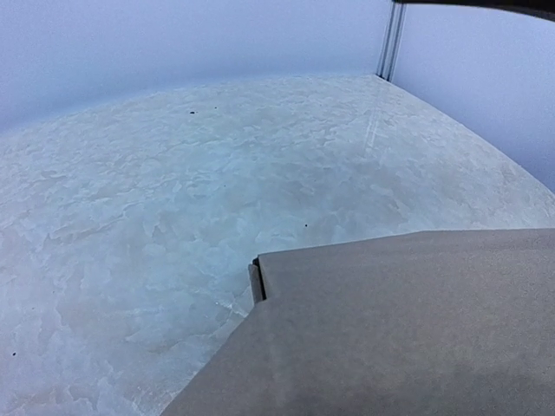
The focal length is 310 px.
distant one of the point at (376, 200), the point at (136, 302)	The point at (376, 200)
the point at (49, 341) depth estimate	15.6 centimeters
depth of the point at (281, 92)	50.2 centimeters
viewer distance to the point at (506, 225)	28.0 centimeters
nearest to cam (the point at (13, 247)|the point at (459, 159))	The point at (13, 247)
